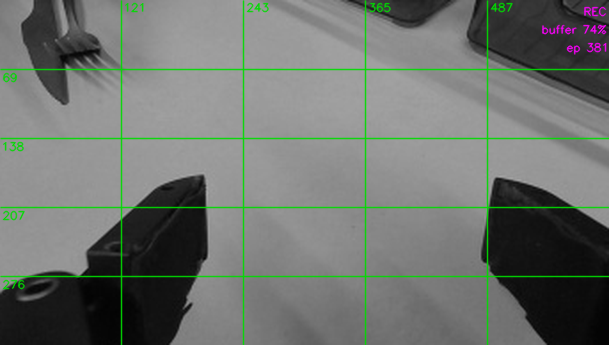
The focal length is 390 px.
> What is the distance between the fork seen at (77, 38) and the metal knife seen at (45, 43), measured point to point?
0.018 m
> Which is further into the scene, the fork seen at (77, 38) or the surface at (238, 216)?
the fork seen at (77, 38)
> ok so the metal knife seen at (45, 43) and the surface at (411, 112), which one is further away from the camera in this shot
the metal knife seen at (45, 43)
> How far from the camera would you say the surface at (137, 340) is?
0.063 m
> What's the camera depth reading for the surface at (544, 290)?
0.074 m
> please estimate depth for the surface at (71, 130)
0.185 m
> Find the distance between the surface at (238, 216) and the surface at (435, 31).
0.142 m
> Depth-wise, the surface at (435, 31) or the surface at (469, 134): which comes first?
the surface at (469, 134)
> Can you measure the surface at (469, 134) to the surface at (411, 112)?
0.026 m
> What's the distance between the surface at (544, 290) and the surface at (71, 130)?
0.197 m
